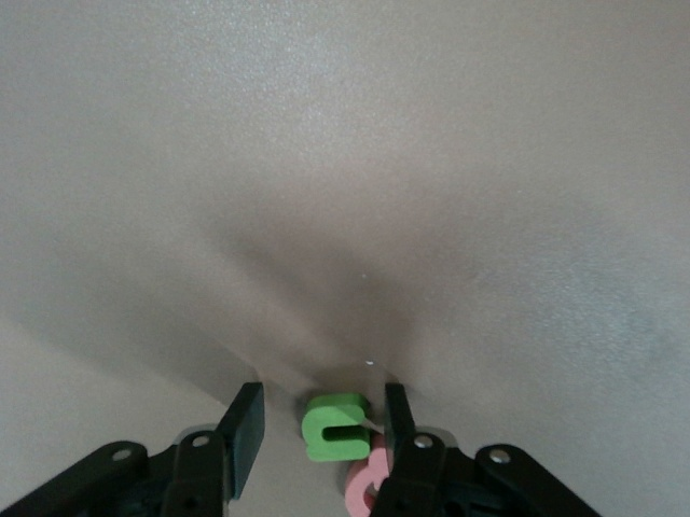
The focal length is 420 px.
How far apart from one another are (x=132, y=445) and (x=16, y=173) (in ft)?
0.35

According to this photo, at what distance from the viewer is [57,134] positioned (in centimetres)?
14.2

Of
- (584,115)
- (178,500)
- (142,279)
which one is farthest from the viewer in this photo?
(142,279)

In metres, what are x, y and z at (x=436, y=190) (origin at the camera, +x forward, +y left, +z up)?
(0.138, -0.029, 0.024)

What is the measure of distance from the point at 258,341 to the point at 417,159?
86mm

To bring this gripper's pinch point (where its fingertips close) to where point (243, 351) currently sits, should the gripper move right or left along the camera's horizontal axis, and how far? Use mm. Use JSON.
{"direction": "left", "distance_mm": 29}

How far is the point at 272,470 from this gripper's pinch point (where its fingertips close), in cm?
3.0

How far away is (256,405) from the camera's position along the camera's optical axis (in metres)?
0.15

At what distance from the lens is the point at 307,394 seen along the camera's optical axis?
0.16 metres

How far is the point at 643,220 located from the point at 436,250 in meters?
0.07

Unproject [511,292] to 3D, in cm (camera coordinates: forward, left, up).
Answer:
(14.4, -5.6, -1.0)

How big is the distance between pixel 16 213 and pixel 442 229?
15.2cm

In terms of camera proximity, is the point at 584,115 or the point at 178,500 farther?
the point at 584,115

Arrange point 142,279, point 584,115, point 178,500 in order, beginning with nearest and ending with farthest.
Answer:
1. point 178,500
2. point 584,115
3. point 142,279

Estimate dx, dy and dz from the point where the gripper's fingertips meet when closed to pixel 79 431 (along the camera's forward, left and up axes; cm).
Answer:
(0.6, 10.0, -0.7)

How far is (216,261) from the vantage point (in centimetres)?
14.9

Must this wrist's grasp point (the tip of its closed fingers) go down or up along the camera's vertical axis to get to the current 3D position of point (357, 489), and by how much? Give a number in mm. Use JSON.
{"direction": "down", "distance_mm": 24}

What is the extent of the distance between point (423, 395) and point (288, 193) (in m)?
0.09

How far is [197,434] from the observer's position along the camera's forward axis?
0.12m

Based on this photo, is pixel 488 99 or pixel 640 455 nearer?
pixel 488 99

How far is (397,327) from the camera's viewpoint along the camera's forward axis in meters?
0.15

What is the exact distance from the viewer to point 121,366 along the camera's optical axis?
16.2 centimetres

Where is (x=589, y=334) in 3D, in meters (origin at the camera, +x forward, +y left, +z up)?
(0.146, -0.085, -0.025)

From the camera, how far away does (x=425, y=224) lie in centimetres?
14.1

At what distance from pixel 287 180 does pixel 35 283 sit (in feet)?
0.34

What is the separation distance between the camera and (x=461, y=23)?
0.413 ft

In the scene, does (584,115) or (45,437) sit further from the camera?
(45,437)
